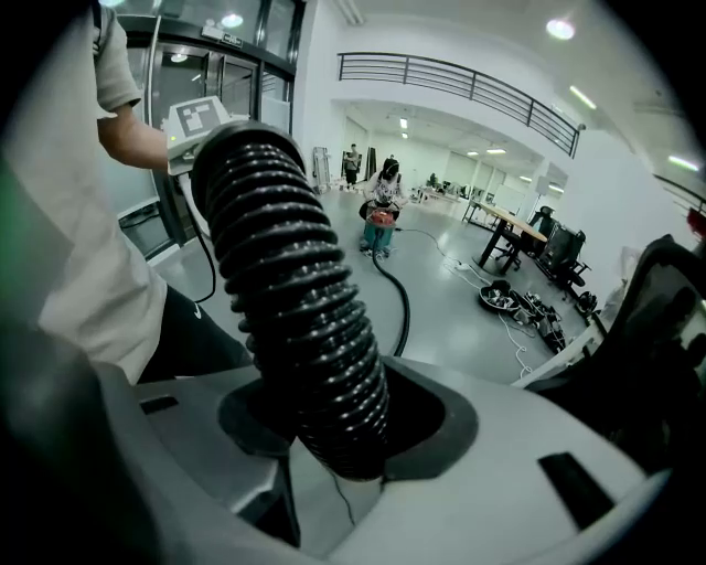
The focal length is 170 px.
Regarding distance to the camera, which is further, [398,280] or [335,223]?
[335,223]

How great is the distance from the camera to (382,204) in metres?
1.774

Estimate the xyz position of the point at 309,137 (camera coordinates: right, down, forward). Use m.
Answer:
(-0.845, -3.021, 2.975)

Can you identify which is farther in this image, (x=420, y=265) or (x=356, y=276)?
(x=420, y=265)

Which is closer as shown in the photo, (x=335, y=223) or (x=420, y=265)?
(x=420, y=265)

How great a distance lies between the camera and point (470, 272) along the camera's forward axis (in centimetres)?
184.9

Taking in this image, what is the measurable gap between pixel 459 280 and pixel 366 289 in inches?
43.95

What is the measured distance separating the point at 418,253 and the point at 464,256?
836 mm

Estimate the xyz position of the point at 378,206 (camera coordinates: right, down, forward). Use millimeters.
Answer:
(346, -785, 1798)

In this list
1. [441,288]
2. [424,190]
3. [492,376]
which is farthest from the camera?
[424,190]

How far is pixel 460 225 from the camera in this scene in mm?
3441

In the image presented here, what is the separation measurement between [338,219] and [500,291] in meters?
2.403

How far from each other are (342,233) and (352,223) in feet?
1.436

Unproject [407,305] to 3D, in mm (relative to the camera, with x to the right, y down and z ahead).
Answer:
(482, 236, 1305)

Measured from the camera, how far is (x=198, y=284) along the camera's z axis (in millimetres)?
1224

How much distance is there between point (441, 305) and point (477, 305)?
43.7 cm

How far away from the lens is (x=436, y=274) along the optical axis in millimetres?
1714

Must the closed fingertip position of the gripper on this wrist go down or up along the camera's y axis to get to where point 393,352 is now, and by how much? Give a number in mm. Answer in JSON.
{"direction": "down", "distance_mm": 433}

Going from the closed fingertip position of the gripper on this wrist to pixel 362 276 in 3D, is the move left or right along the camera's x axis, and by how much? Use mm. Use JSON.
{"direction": "right", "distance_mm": 138}

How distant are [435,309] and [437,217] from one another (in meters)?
3.124

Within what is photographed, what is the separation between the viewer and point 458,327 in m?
1.175

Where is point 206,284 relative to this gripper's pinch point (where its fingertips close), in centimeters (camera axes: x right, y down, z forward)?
(-127.0, 2.0, 113.8)

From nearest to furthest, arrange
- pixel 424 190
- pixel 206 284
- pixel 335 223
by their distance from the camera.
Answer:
1. pixel 206 284
2. pixel 335 223
3. pixel 424 190

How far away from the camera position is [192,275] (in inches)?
51.15

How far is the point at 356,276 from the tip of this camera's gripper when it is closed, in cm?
144.3

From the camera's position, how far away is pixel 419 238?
7.907ft

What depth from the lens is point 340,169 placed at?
5046mm
